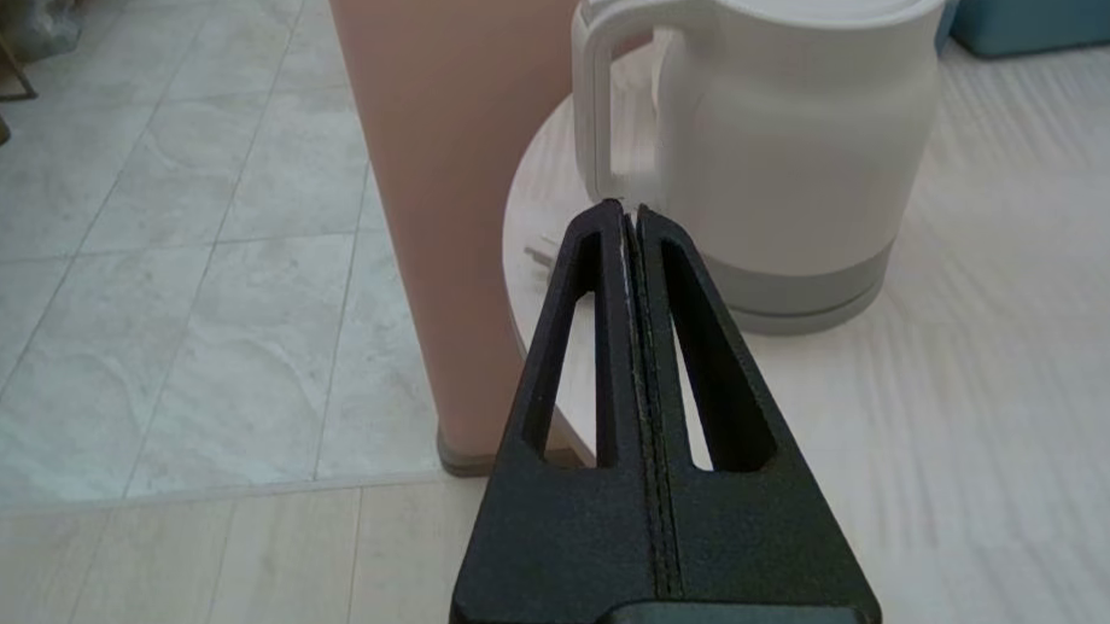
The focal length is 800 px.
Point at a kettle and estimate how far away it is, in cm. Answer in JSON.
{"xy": [799, 7], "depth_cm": 33.9}
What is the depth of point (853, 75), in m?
0.345
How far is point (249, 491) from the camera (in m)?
1.217
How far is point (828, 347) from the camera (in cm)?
43.9
